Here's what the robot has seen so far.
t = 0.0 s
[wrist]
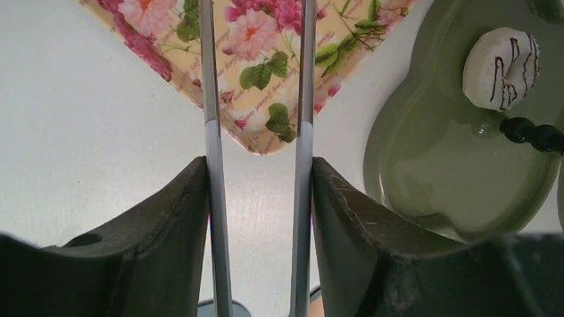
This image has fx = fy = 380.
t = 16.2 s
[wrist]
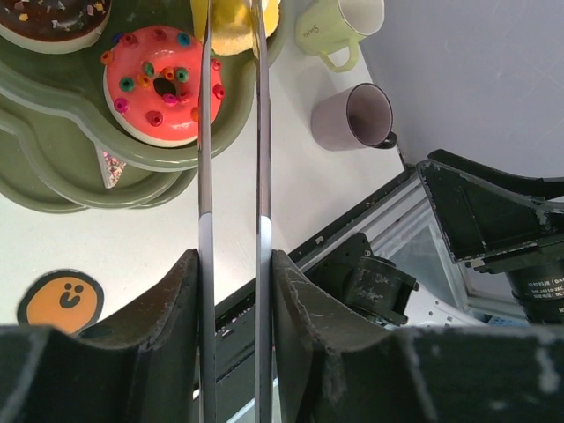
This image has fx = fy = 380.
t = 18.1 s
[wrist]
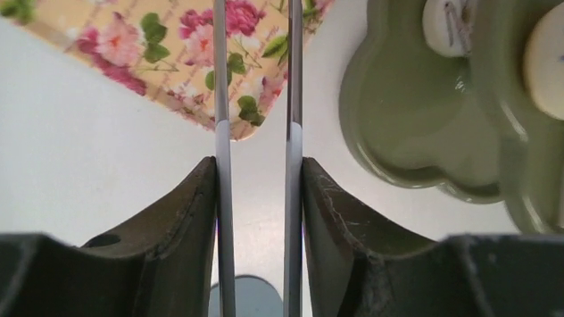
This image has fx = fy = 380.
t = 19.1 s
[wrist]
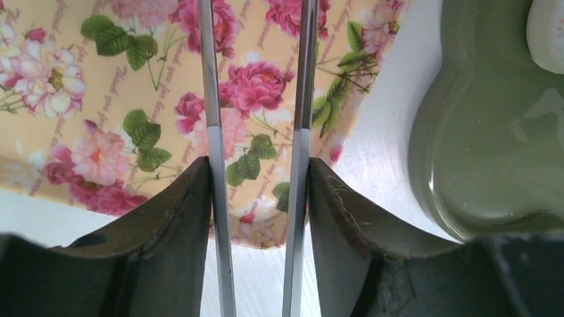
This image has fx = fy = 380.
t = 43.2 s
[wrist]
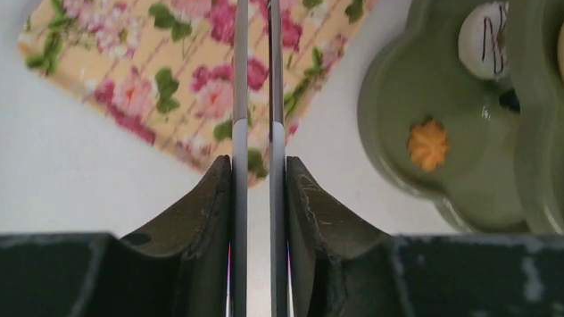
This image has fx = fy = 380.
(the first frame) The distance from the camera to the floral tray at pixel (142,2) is 21.7cm.
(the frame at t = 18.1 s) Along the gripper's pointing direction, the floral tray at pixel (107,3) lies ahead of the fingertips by 16.2cm.
